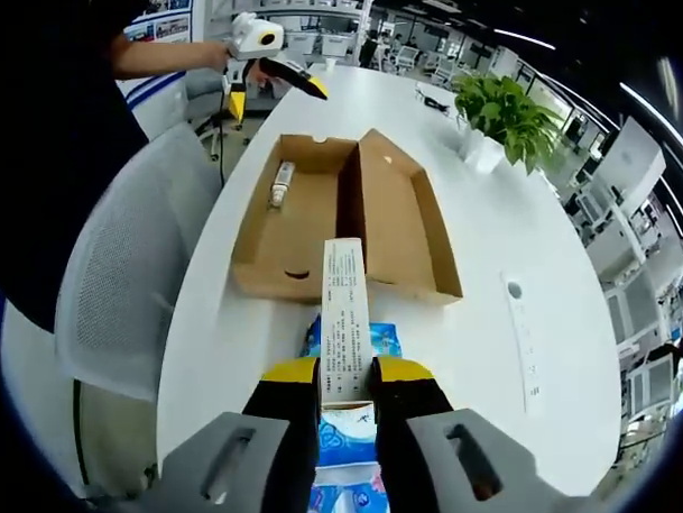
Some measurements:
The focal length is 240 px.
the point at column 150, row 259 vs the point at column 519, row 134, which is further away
the point at column 519, row 134
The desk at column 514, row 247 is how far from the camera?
~45.4 cm
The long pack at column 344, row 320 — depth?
~13.1 cm
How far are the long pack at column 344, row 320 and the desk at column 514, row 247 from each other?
~52.4 cm
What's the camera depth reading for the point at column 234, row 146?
~178.9 cm
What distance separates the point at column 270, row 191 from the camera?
~39.6 cm
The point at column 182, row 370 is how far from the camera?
~23.7 cm
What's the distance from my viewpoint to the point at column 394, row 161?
~45.3 cm
